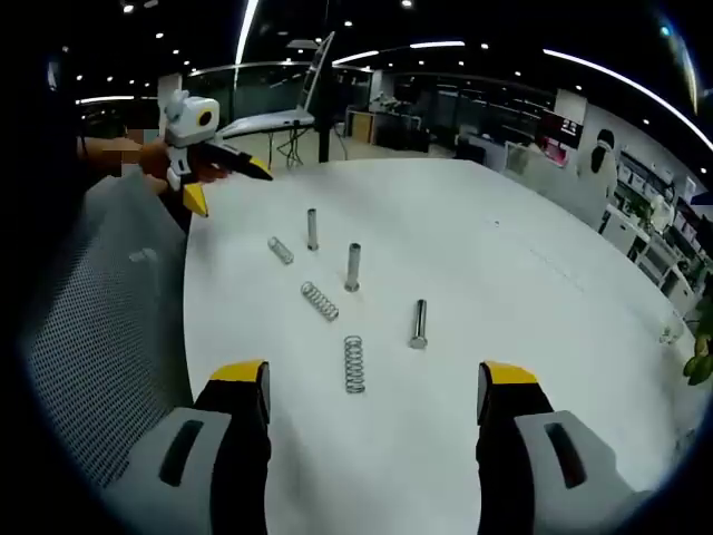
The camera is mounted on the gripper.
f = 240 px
Estimate how far from the lens point <247, 193> is. A rough figure will do. Tell me briefly.
Answer: From where the picture was taken, point <247, 193> is about 484 millimeters away.
Check whether the distance from the camera to point <468, 396> exceeds 100 millimeters. Reply YES or NO.
Answer: YES
Let me know the depth of point <423, 428>. A rough figure will do. Tell me briefly.
Answer: The camera is separated from point <423, 428> by 154 millimeters.
Which sits further from the lens, point <228, 89> or point <231, 269>? Tell me briefly.
Answer: Between point <228, 89> and point <231, 269>, the one that lies farther from the camera is point <228, 89>.
Estimate the distance that separates point <468, 396> and point <448, 435>. A rough figure will do. Tell me briefly.
Answer: As the crow flies, point <468, 396> to point <448, 435> is 43 millimeters.
